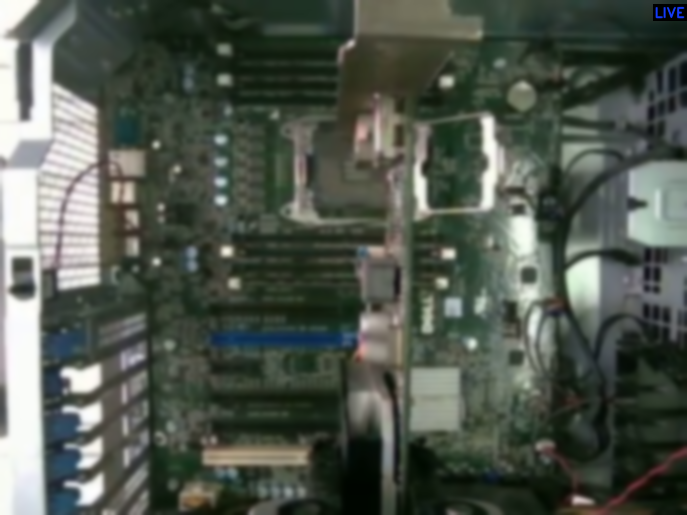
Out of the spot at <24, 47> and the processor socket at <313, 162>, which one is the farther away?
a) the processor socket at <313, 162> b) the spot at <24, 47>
a) the processor socket at <313, 162>
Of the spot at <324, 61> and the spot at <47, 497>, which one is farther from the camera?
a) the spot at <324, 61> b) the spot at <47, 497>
a) the spot at <324, 61>
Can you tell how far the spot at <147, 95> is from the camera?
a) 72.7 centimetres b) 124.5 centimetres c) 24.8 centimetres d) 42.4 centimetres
d) 42.4 centimetres
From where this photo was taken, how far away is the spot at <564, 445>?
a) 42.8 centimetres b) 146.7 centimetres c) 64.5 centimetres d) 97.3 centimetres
a) 42.8 centimetres
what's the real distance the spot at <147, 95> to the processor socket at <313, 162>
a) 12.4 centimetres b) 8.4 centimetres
a) 12.4 centimetres
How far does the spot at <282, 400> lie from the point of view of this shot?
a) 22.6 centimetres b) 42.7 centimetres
b) 42.7 centimetres
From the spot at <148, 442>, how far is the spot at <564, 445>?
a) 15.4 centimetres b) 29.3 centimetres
b) 29.3 centimetres
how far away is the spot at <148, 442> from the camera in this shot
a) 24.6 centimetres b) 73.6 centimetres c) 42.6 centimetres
c) 42.6 centimetres
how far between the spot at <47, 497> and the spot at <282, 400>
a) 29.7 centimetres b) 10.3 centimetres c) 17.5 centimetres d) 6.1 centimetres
c) 17.5 centimetres
